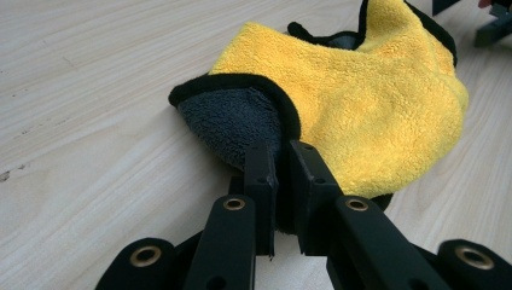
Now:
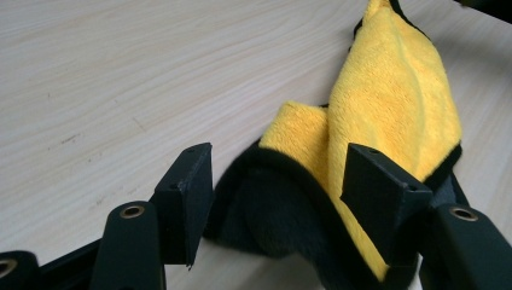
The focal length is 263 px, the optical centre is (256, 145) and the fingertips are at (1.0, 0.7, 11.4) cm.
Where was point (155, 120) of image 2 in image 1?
[87, 59]
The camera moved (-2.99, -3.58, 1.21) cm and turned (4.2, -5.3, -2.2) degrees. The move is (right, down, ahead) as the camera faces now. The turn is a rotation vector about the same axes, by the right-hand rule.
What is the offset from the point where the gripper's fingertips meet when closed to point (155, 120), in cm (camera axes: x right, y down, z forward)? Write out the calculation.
Same point in image 1: (87, 59)
Lens distortion: small
With the camera's turn undone = (87, 59) rotated by (-4.2, 5.3, 2.2) degrees = (125, 78)
Shift in y = 78 − 120 = -42 px
Pixels from centre = 78 − 145 = -67 px
Depth = (focal length × move down − pixels from centre × move ahead) / shift = (263 × (-3.58) − (-67) × 1.21) / (-42) = (-941.54 − (-81.07)) / (-42) = -860.47 / (-42) = 20.5 cm
Right of the camera = (x − centre x) × depth / focal length = (155 − 256) × 20.5 / 263 = -7.9 cm
Down from the camera = (y − centre y) × depth / focal length = (120 − 145) × 20.5 / 263 = -1.9 cm
From the fingertips = (right, down, depth) − fingertips = (-7.9, -1.9, 20.5) − (1.0, 0.7, 11.4) = (-8.9, -2.6, 9.1) cm
Between the fingers? no
